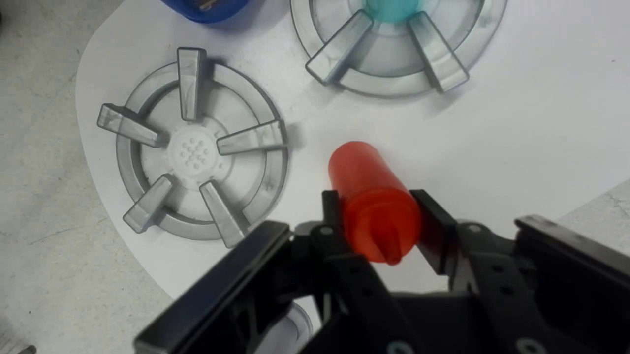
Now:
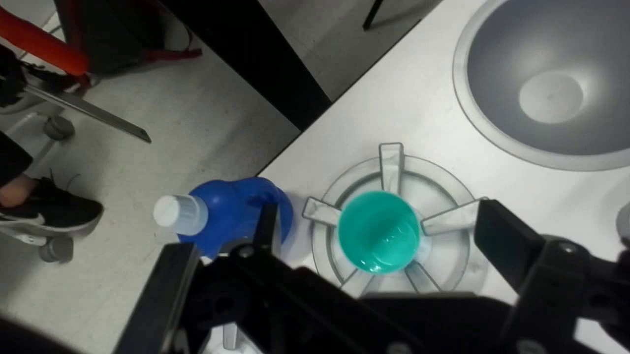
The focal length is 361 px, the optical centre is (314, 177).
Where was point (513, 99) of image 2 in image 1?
out of view
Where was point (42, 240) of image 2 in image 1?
out of view
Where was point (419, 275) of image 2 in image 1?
[425, 25]
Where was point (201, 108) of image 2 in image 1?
out of view
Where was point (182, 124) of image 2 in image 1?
out of view
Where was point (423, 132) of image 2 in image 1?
out of view
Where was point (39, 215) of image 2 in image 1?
out of view
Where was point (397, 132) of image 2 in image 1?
out of view
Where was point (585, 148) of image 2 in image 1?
out of view
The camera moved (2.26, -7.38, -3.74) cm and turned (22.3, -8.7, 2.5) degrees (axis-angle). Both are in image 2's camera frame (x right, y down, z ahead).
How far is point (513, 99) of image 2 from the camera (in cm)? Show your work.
Match in image 1: out of view, so can't triangulate
Depth by eye ≈ 29.6 cm
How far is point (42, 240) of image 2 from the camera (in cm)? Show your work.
Match in image 1: out of view, so can't triangulate
Depth by eye ≈ 104.4 cm
